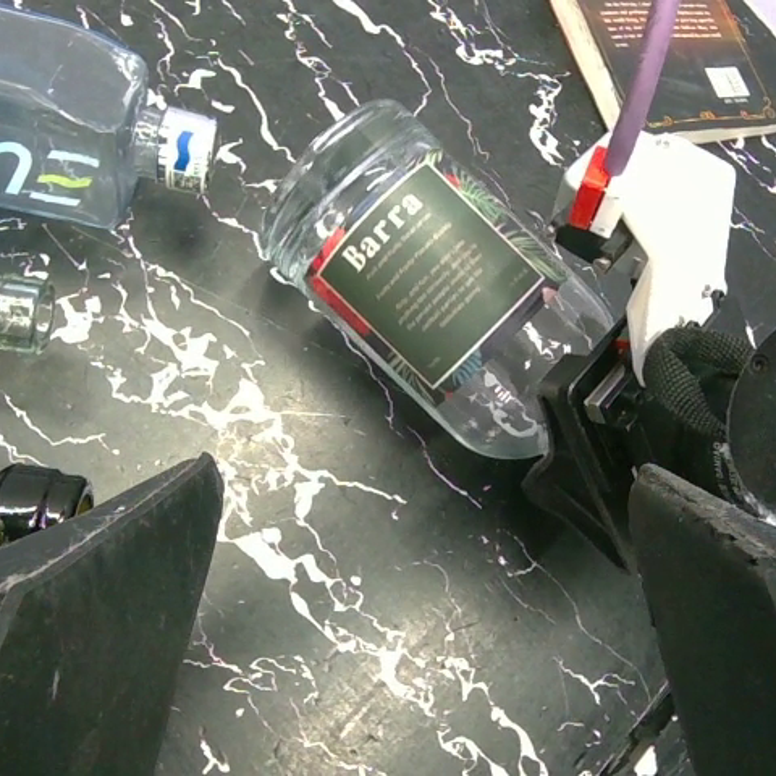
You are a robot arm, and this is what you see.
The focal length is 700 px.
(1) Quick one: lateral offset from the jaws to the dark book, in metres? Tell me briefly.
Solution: I'd say 0.196 metres right.
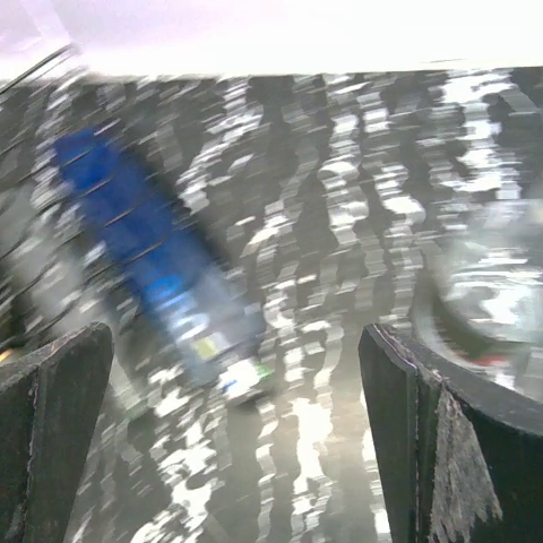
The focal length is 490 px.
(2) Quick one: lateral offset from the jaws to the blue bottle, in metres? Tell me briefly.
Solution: I'd say 0.067 metres left.
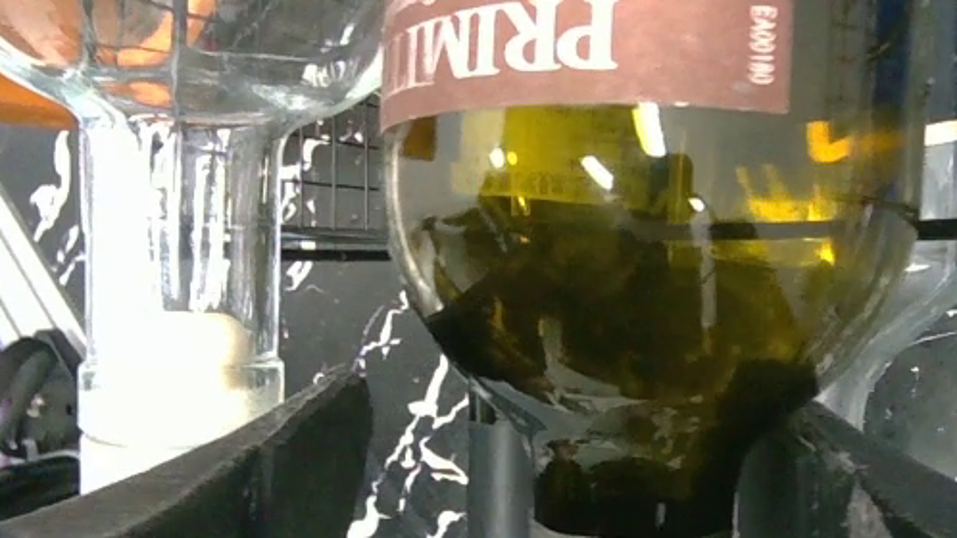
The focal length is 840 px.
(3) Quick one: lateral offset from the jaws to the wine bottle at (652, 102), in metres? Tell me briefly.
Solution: I'd say 0.014 metres right.
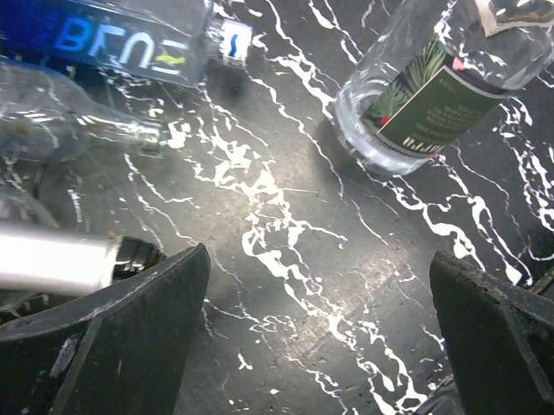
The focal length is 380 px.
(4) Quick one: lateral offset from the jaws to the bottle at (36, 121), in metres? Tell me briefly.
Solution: I'd say 0.183 metres left.
